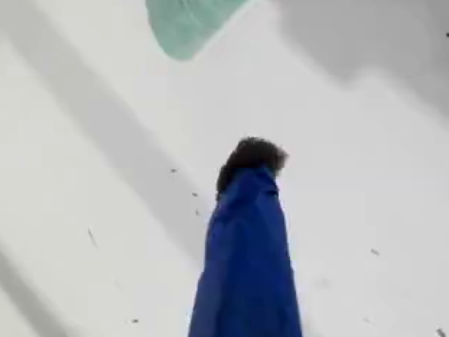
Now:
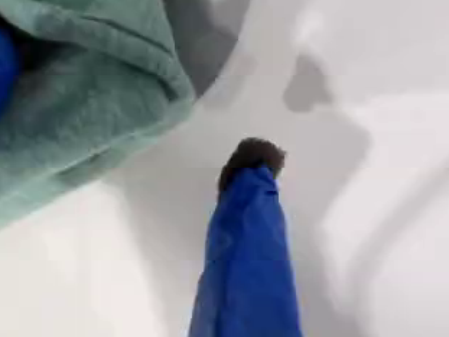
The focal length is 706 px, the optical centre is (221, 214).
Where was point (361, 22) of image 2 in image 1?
out of view
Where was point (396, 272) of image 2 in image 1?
out of view
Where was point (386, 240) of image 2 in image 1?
out of view
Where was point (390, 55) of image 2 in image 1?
out of view
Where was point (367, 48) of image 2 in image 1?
out of view
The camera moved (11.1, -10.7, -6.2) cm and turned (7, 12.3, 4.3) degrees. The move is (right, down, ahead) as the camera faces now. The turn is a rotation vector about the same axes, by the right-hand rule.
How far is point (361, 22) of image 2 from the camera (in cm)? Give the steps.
Match in image 1: out of view, so can't triangulate
Estimated depth ≈ 16.8 cm
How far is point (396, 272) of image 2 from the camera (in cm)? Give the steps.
Match in image 1: out of view, so can't triangulate
Estimated depth ≈ 19.0 cm
